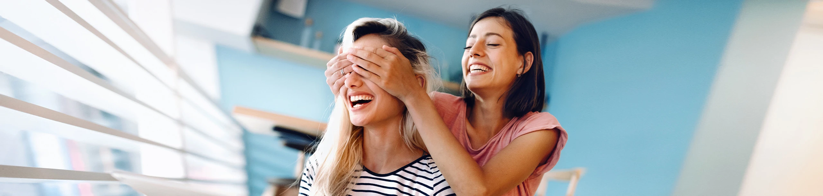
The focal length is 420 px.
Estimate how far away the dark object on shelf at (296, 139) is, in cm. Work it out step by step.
Endpoints: (272, 128), (319, 142)
Actual size ~ 20.4 cm
Size in pixels = sqrt((319 - 272)**2 + (142 - 128)**2) = 49 px
Depth = focal length * actual size / size in pixels = 420 * 20.4 / 49 = 174.9 cm
